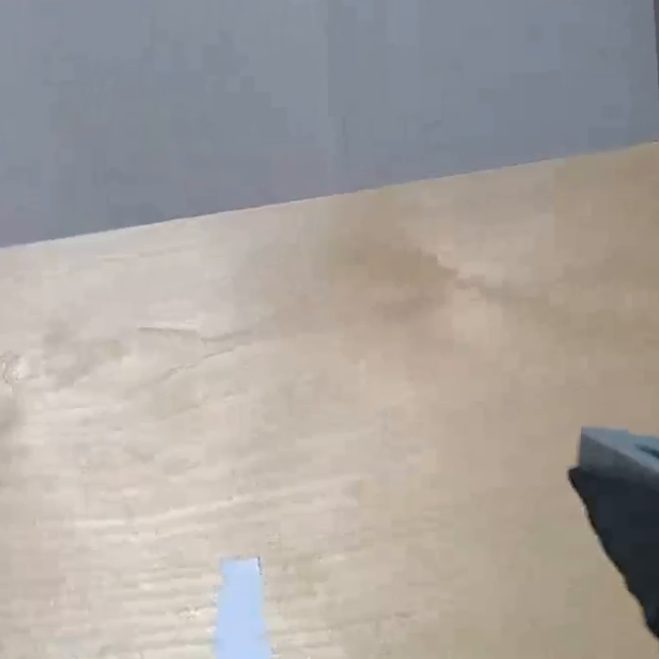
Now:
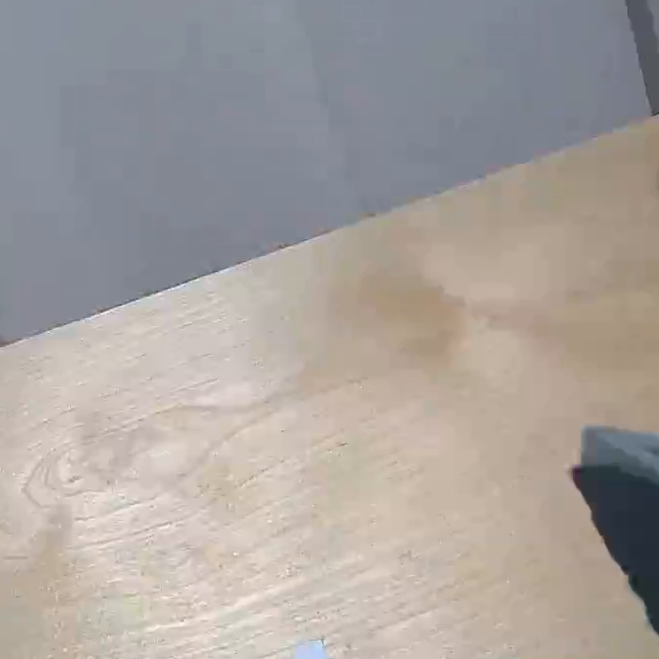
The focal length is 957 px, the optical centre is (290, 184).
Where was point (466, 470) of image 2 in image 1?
[431, 424]
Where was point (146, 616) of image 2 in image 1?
[82, 510]
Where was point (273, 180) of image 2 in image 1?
[276, 161]
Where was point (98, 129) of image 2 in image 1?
[112, 80]
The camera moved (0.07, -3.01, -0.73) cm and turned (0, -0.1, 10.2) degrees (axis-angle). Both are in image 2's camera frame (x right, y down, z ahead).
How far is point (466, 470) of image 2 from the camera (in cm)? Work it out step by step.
Match in image 1: (431, 424)
Lens distortion: small
Without the rotation = (431, 424) rotated by (0, 0.1, -10.2) degrees = (473, 395)
Disparity in y = 395 - 470 = -75 px
Pixels from centre = 395 - 184 = 211 px
Depth = (focal length · move down - pixels from centre · move ahead) / disparity = (957 · (-3.01) - 211 · (-0.73)) / (-75) = (-2880.57 - (-154.03)) / (-75) = -2726.54 / (-75) = 36.4 cm
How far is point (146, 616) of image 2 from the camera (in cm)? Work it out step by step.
Match in image 1: (82, 510)
Lens distortion: too large to triangulate
Estimated depth ≈ 33.8 cm
